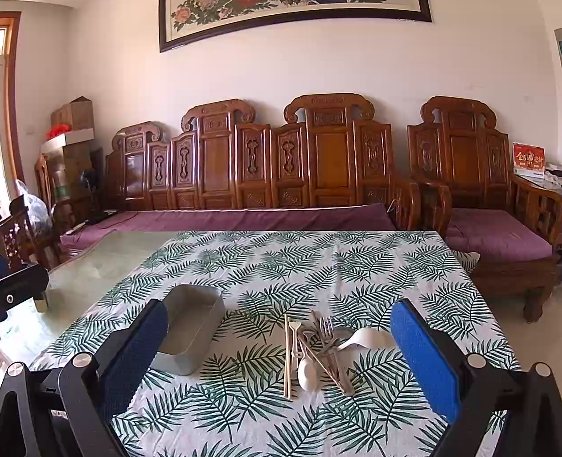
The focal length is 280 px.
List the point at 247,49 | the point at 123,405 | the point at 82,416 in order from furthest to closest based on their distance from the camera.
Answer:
1. the point at 247,49
2. the point at 123,405
3. the point at 82,416

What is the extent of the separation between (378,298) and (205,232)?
689 millimetres

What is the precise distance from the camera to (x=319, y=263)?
2.427 feet

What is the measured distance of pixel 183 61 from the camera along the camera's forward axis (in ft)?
5.085

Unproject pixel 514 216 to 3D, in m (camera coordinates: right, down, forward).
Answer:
(1.326, -0.066, 1.143)

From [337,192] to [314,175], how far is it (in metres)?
0.161

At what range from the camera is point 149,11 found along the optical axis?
56.33 inches

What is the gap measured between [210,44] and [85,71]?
1348mm

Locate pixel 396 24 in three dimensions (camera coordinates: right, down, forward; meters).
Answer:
(0.691, -1.207, 1.188)

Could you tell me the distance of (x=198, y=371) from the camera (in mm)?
416

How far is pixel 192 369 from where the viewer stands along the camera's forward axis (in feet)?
1.348

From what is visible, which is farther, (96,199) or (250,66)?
(96,199)

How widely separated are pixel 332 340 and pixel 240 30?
1768 millimetres

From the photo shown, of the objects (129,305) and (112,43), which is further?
(112,43)

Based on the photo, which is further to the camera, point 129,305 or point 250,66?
point 250,66

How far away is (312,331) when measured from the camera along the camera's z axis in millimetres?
499

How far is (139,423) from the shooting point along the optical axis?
11.87 inches

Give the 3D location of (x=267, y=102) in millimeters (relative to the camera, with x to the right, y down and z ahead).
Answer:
(-83, -763, 1550)

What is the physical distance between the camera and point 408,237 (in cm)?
83.2

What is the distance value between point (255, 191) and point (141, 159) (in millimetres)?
941

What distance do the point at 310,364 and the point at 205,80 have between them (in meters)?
1.753

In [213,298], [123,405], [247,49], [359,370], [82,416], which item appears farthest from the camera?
[247,49]

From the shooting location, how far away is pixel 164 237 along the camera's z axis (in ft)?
3.302
